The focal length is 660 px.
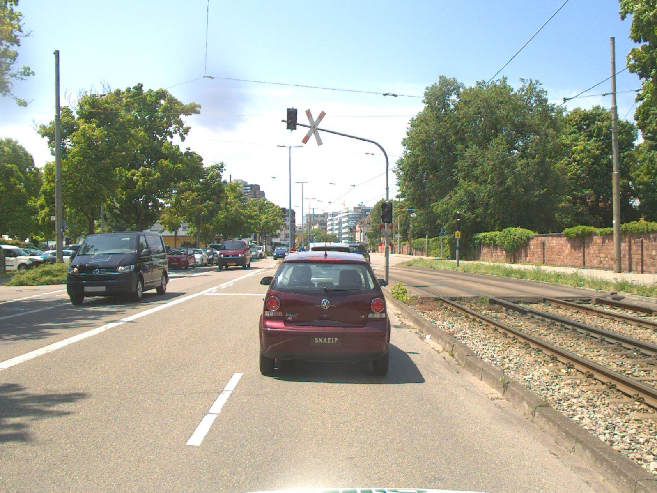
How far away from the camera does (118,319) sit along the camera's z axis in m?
13.7

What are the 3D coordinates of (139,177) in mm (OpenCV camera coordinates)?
(-11812, -4121, 41658)

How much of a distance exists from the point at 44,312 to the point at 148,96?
1269 inches

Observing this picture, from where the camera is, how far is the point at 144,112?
44.8 m

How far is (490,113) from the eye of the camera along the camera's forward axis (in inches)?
2536

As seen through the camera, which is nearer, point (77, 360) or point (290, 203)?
point (77, 360)

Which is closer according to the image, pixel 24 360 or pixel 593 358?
pixel 24 360

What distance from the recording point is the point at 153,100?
147 feet

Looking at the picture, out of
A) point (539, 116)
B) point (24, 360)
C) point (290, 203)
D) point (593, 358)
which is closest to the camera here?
point (24, 360)

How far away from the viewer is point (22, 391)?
22.9ft

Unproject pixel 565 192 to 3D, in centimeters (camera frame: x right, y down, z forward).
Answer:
(2572, -563, 7151)

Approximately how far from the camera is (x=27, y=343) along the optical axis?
10690mm

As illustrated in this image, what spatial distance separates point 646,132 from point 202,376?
22.3 m

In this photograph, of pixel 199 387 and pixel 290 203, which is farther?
pixel 290 203

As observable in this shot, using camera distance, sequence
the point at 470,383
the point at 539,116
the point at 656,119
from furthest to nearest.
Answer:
1. the point at 539,116
2. the point at 656,119
3. the point at 470,383

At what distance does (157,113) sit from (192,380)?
41.2 metres

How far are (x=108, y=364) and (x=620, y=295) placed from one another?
15.4 meters

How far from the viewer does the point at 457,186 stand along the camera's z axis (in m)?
63.8

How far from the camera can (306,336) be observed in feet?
24.7

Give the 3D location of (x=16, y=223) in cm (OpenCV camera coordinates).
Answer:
(-3277, -228, 7007)

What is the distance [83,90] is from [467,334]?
3164 cm

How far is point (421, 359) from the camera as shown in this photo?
956cm

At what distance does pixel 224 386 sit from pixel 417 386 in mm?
2176
